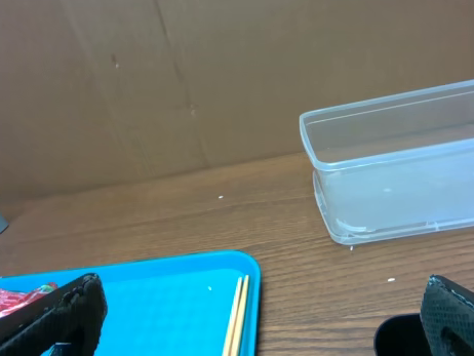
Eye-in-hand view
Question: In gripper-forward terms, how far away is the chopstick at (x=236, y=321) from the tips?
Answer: 5.8 inches

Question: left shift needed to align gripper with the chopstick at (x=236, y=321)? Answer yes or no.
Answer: yes

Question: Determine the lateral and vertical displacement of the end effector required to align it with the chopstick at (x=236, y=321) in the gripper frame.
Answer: left: 0.9 inches and down: 7.2 inches

